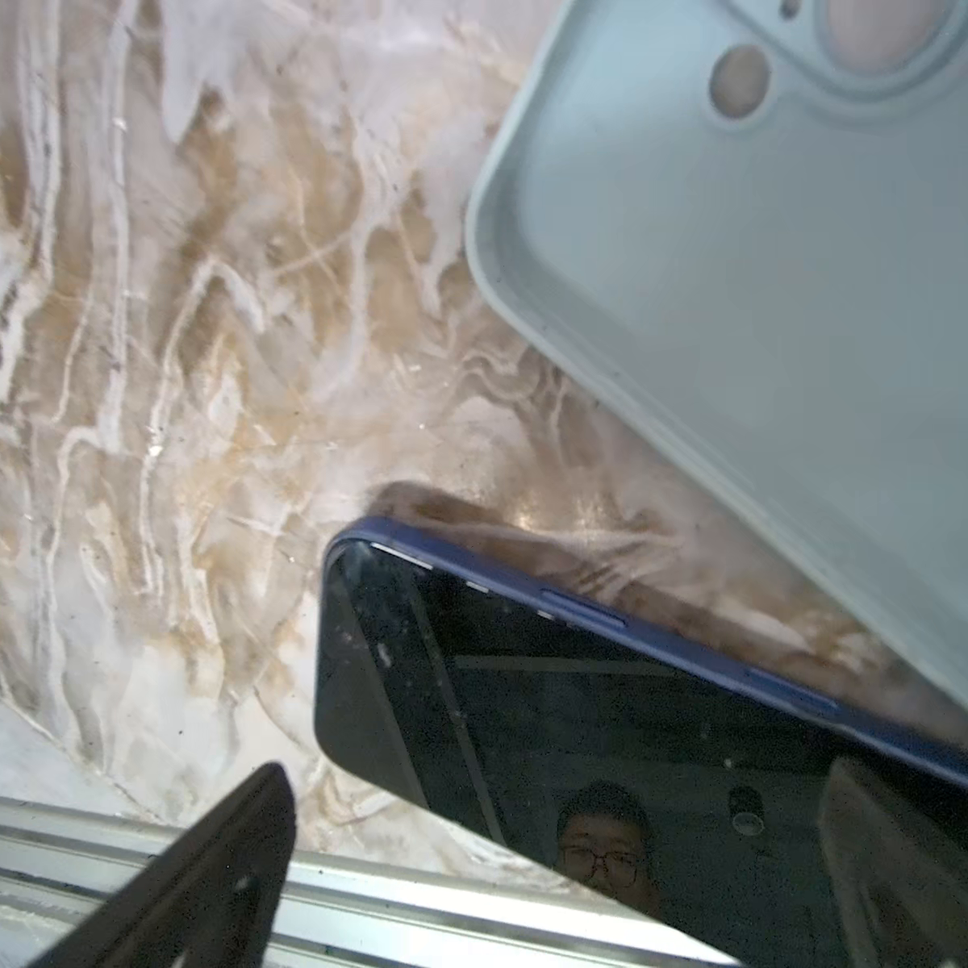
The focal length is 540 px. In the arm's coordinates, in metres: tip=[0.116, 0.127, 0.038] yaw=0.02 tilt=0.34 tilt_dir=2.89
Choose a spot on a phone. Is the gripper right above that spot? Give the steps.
Phone: at (616, 751)
Going straight down, the gripper lands at: (586, 708)
Offset right in the image ~ 0.007 m
Offset up in the image ~ -0.010 m
Image right, in the arm's axes = (cos(yaw), sin(yaw)) = (cos(0.02), sin(0.02)) = (1.000, 0.020)
Image up, in the arm's axes = (-sin(yaw), cos(yaw)) = (-0.020, 1.000)
Move = offset right * image right + offset up * image up = 0.007 * (1.000, 0.020) + (-0.010) * (-0.020, 1.000) = (0.007, -0.010) m
New position = tip + move = (0.116, 0.127) + (0.007, -0.010) = (0.123, 0.117) m
Distance to move = sqrt(0.007**2 + (-0.010)**2) = 0.012 m
Lined up (within 0.02 m)? 0.012 < 0.02, so yes
